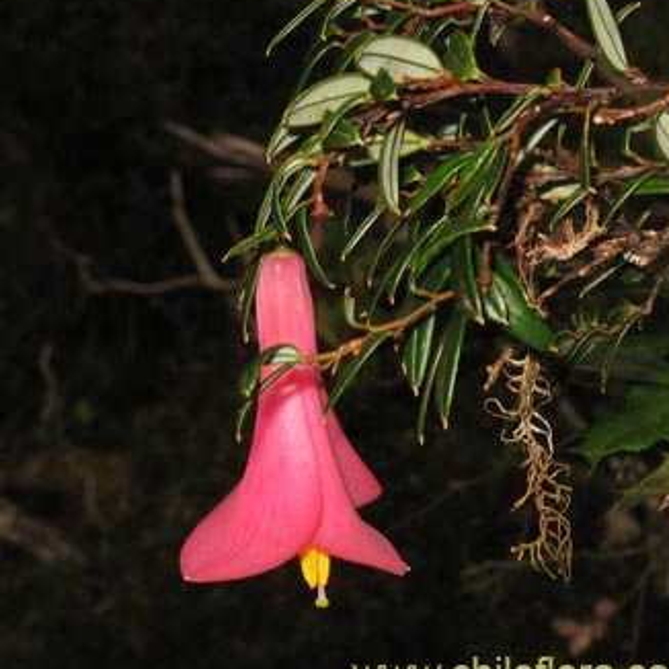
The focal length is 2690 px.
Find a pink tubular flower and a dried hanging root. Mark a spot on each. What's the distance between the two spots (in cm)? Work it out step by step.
Pink tubular flower: at (292, 464), depth: about 46.8 cm
Dried hanging root: at (536, 464), depth: about 49.7 cm
Difference in the image plane: about 4.3 cm
Depth difference = 49.7 - 46.8 = 2.9 cm
Total distance = sqrt(difference in the image plane^2 + depth difference^2) = sqrt(4.3^2 + 2.9^2) = 5.2 cm
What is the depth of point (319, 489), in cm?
46.5
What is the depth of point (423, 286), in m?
0.46
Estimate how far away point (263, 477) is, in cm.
46.7
